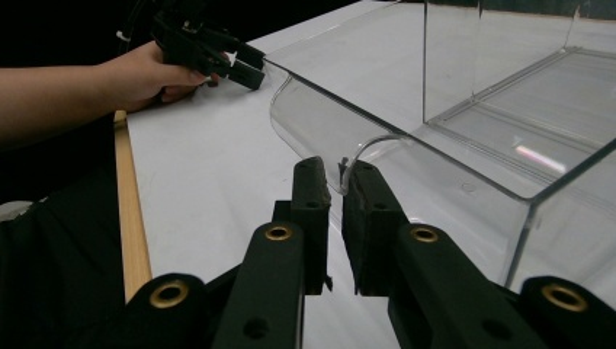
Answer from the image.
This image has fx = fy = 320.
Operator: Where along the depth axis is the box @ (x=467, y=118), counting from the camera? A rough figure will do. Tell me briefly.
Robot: I'd estimate 10 inches.
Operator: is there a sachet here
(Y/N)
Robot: N.
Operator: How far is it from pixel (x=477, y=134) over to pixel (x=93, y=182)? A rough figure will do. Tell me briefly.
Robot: Best guess: 17 inches.
